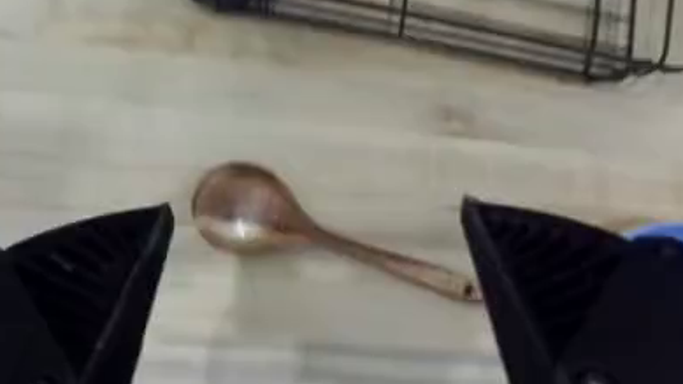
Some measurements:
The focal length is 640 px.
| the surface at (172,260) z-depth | 48.5 centimeters |
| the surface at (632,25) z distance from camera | 55.1 centimeters |
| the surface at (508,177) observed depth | 52.9 centimeters |
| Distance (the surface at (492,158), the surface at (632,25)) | 17.0 centimeters |
